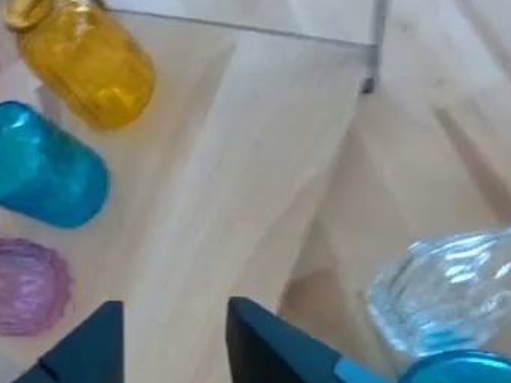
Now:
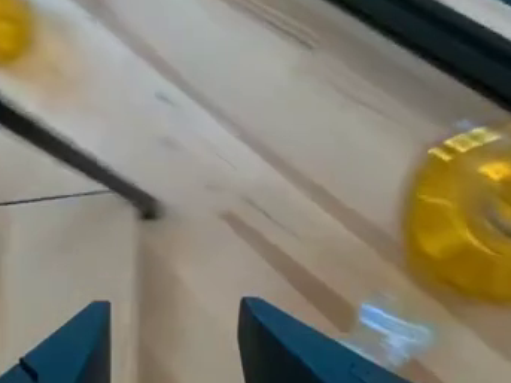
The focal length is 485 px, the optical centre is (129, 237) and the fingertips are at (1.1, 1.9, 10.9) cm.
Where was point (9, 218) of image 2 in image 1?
[235, 47]
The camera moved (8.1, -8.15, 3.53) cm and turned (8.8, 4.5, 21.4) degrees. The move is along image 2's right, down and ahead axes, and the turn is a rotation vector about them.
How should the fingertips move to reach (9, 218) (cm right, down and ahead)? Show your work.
Same point in image 1: (235, 47)
Lens distortion: small
With the camera's turn undone = (235, 47) rotated by (-8.8, -4.5, -21.4) degrees = (134, 112)
Shift in x = 134 - 9 = 125 px
Pixels from centre = 134 - 129 = 5 px
Depth = (focal length * move right - pixels from centre * move ahead) / shift = (485 * 8.1 - 5 * 3.53) / 125 = (3928.5 - 17.65) / 125 = 3910.85 / 125 = 31.3 cm
Right of the camera = (x - centre x) * depth / focal length = (9 - 129) * 31.3 / 485 = -7.7 cm
Down from the camera = (y - centre y) * depth / focal length = (218 - 237) * 31.3 / 485 = -1.2 cm
Offset = (right, down, depth) - fingertips = (-7.7, -1.2, 31.3) - (1.1, 1.9, 10.9) = (-8.8, -3.1, 20.4) cm
Between the fingers? no
